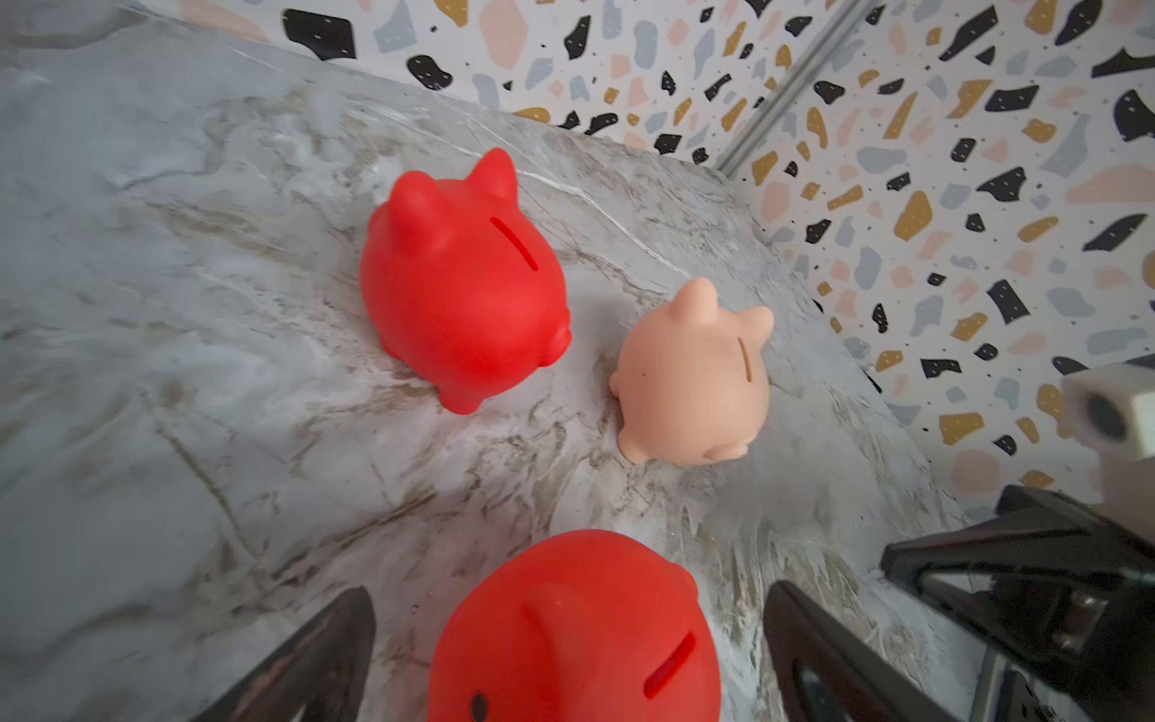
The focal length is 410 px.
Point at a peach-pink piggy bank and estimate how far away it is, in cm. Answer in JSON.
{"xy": [687, 382], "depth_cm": 25.5}
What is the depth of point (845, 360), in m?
0.61
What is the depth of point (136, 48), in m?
0.27
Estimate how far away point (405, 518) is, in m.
0.21
